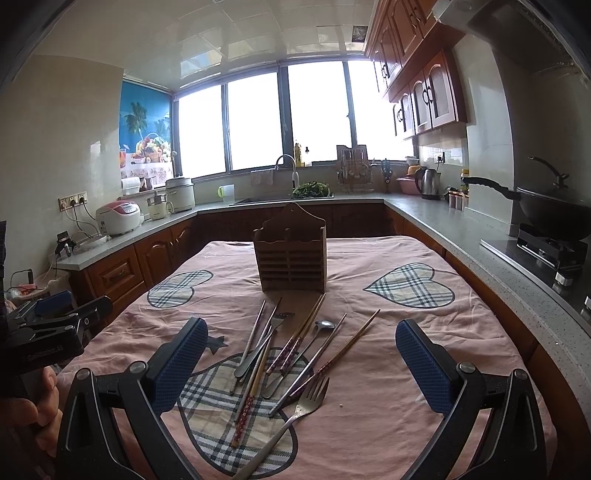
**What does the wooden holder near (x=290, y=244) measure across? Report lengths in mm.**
roughly 147 mm

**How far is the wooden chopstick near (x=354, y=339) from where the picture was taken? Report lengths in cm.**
Its depth is about 31.8 cm.

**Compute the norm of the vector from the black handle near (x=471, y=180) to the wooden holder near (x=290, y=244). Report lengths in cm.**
The distance is about 56.4 cm.

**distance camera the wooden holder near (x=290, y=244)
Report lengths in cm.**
Its depth is about 45.2 cm.

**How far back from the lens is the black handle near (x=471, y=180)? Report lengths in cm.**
About 50.9 cm from the camera.

